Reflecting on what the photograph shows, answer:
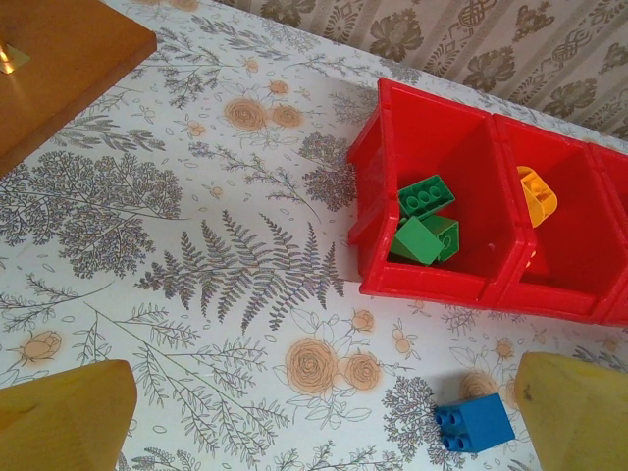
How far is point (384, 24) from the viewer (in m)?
0.459

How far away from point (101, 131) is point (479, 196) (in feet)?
1.085

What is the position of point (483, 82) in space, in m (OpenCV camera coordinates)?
(0.231, -0.213, 0.528)

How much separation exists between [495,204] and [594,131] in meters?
0.382

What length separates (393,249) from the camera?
32.9cm

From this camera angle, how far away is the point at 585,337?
0.381m

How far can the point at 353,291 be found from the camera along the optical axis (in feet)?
1.053

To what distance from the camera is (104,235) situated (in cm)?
27.7

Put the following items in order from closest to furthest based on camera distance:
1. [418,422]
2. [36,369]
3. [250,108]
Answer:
[36,369] < [418,422] < [250,108]

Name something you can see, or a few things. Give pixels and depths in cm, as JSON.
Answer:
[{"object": "orange-brown board", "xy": [59, 59], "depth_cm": 31.0}]

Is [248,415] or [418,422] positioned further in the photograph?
[418,422]

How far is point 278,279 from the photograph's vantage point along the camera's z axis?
0.999 ft

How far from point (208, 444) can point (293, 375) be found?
2.78 inches

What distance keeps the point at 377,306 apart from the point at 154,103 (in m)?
0.266

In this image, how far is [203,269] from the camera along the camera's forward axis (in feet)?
0.948

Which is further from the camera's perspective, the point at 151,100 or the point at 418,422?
the point at 151,100

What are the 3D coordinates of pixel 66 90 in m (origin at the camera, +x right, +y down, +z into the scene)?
(-0.200, -0.115, 0.300)

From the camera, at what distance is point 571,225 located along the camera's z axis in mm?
386
